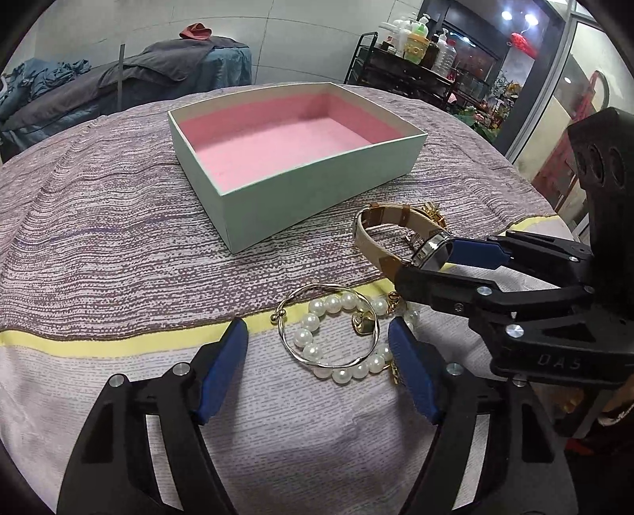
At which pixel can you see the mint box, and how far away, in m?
[317,190], 0.155 m

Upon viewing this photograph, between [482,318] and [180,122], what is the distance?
0.265m

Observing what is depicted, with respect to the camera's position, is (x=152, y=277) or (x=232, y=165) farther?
(x=232, y=165)

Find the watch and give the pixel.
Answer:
(377, 226)

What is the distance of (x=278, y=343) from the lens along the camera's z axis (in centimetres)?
11.8

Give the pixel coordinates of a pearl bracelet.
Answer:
(349, 301)

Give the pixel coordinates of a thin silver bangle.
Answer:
(289, 345)

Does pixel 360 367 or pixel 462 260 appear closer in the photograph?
pixel 360 367

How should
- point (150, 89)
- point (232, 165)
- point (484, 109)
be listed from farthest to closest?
point (484, 109), point (150, 89), point (232, 165)

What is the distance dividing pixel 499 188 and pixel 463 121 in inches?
83.87

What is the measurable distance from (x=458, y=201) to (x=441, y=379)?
0.219m

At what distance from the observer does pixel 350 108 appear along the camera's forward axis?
0.249 meters

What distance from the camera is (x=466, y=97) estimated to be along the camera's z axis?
318.4 cm

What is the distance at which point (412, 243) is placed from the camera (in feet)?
0.576

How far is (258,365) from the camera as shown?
0.108 meters

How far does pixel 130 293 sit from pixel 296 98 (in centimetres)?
25.8

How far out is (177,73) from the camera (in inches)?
19.49

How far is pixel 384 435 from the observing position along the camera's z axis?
0.299ft

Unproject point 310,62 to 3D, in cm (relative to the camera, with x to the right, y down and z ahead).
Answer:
(-3.5, -103.5, 100.3)

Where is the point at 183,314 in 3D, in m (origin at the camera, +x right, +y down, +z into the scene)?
(-0.073, 0.032, 0.116)

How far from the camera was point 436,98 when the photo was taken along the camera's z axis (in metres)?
0.714
